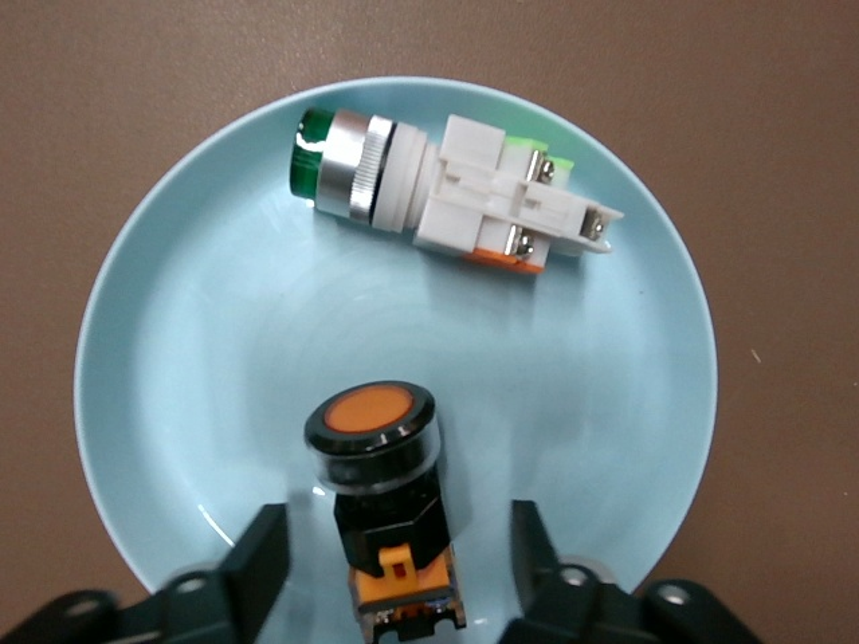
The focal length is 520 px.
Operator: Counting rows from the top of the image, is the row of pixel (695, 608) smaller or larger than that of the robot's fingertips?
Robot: larger
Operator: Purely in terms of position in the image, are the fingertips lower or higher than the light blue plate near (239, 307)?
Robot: lower
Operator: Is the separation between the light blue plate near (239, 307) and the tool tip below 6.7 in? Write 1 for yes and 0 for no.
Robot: 1
